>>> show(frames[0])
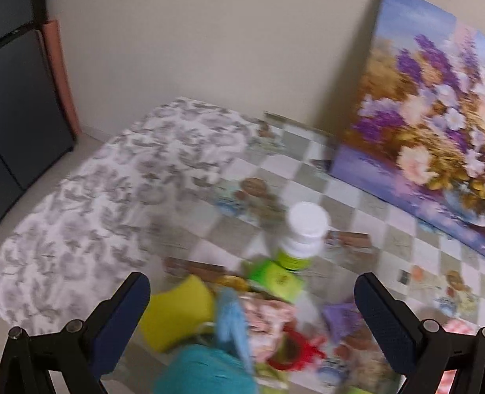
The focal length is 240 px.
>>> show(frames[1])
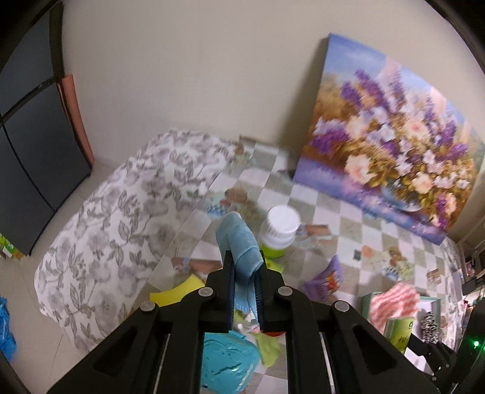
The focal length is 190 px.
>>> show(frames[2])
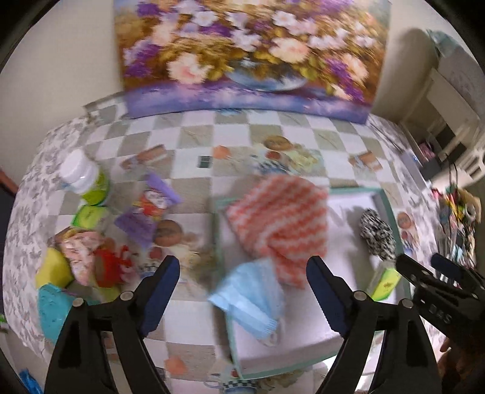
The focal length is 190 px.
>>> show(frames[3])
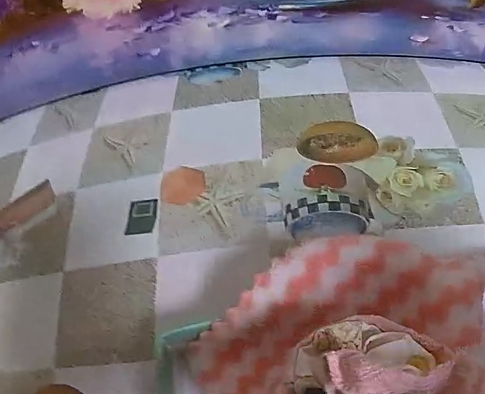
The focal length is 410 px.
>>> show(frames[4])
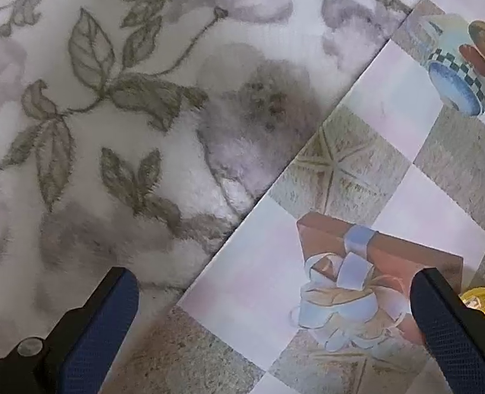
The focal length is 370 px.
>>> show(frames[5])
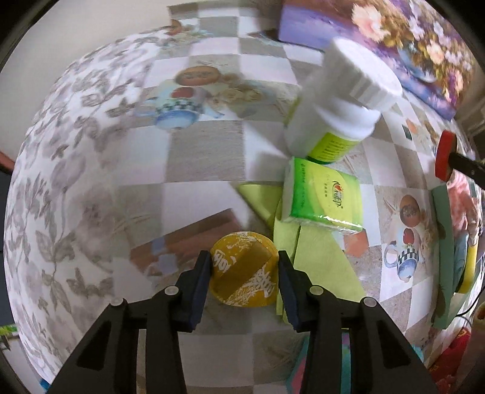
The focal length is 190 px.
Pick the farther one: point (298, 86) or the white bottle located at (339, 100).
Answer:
point (298, 86)
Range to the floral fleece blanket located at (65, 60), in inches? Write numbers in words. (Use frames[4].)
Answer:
seven inches
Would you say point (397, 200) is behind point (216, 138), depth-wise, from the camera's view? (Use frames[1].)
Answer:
no
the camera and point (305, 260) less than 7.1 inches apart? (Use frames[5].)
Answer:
yes
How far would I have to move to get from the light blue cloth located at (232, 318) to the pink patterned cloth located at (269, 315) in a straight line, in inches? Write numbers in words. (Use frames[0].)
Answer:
two inches
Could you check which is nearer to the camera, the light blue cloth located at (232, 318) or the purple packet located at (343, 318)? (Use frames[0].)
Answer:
the light blue cloth
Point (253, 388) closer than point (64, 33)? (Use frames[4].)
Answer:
yes
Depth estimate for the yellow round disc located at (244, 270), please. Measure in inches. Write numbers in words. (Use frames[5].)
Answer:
four inches
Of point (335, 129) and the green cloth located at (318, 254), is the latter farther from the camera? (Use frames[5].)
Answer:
yes
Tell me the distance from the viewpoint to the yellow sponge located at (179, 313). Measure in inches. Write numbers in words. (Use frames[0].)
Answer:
ten inches
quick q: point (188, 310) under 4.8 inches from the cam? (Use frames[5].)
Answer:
yes
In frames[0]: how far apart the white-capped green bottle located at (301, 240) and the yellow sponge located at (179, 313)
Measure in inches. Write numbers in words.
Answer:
seven inches
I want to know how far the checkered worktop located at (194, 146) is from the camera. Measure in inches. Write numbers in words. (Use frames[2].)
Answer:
twelve inches
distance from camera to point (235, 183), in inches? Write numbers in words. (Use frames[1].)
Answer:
eighteen inches
